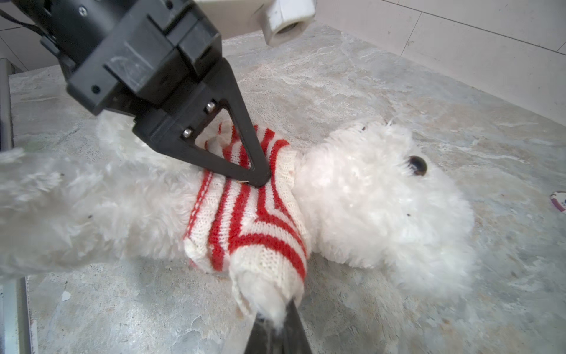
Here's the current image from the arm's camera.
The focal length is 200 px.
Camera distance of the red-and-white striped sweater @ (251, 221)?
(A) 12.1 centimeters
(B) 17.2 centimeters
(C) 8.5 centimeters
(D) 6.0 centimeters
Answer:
(A) 12.1 centimeters
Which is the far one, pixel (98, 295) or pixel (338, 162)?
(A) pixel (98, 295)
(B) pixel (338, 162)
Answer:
(A) pixel (98, 295)
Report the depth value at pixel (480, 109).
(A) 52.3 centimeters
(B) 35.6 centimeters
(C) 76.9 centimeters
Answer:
(B) 35.6 centimeters
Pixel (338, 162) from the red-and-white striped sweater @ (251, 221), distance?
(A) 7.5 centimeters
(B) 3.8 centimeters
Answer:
(A) 7.5 centimeters
